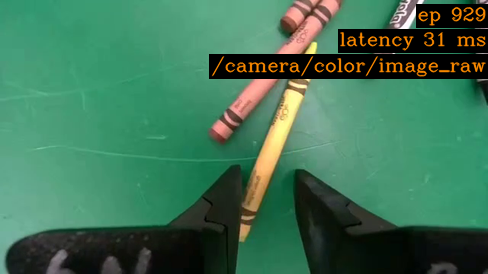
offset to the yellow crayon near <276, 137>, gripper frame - right by 0.3 cm, up by 1.9 cm and forward by 0.2 cm
